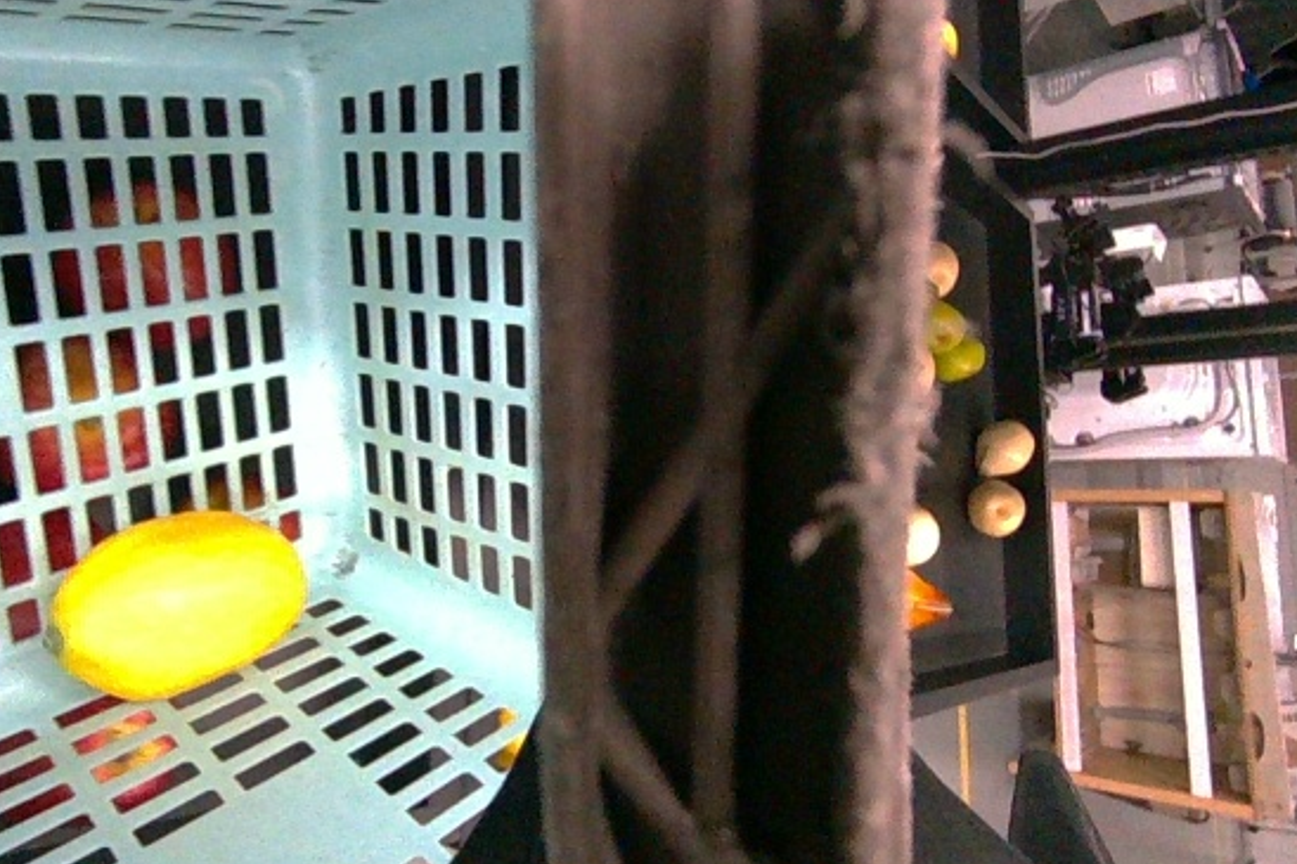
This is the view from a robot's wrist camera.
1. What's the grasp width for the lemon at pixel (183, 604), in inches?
Just about 2.2 in.
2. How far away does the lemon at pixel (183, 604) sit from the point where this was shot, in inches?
It's about 11.7 in away.
